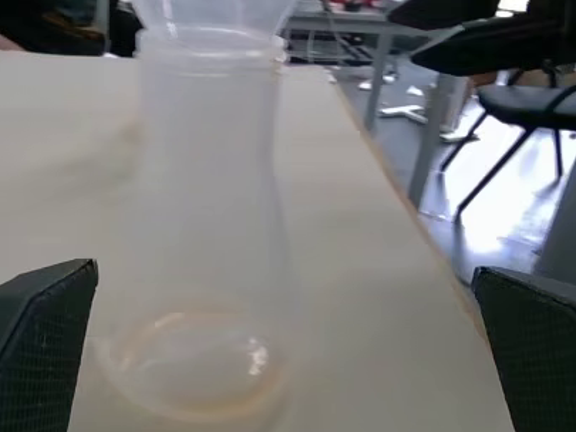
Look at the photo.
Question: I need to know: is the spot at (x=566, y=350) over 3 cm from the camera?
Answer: yes

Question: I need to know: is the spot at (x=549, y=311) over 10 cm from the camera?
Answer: no

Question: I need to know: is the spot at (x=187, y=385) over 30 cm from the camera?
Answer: no

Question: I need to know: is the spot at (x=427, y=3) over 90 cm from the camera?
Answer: no

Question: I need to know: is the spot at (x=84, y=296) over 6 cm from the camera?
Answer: yes

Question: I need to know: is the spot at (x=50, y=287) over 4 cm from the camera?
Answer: yes

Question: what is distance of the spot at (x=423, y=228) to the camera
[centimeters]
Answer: It's roughly 37.3 cm from the lens.

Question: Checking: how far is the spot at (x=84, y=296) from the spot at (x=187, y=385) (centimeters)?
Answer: My estimate is 11.9 cm.

